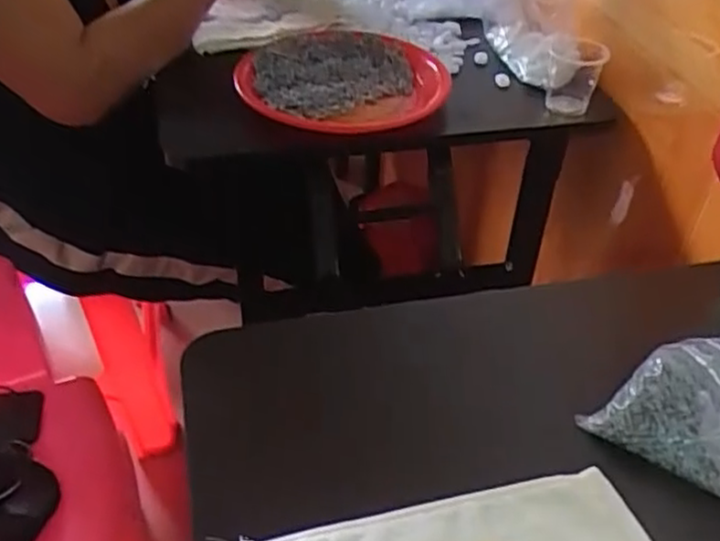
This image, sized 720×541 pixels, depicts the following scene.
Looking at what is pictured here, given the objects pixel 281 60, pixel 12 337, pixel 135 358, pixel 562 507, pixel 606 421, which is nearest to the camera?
pixel 562 507

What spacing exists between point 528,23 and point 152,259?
596 millimetres

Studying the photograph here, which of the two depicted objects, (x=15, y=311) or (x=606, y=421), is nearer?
(x=606, y=421)

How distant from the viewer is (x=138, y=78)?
0.851 metres

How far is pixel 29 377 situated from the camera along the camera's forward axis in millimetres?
1061

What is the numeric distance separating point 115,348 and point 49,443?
0.226 m

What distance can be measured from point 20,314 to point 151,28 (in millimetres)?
469

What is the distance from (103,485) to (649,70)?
90.9cm

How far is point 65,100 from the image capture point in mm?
845

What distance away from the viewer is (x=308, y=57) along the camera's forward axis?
2.876ft

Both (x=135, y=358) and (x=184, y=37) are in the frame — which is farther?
(x=135, y=358)

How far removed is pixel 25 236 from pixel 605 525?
82.0 cm

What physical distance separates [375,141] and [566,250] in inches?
15.20

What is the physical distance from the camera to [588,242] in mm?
1012

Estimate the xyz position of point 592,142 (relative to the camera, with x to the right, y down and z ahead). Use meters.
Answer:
(0.268, -0.148, 0.841)

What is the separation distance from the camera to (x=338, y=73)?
2.835 feet

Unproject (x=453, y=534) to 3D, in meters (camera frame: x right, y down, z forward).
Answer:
(0.053, 0.149, 0.412)

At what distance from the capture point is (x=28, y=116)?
0.856m

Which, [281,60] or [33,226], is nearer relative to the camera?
[281,60]

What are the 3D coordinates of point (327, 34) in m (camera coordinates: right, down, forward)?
(-0.041, -0.300, 0.928)

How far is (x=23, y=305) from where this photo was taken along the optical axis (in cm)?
104.3

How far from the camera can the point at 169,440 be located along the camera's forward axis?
139.0 cm

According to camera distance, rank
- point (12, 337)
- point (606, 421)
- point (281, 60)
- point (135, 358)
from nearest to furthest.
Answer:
1. point (606, 421)
2. point (281, 60)
3. point (12, 337)
4. point (135, 358)
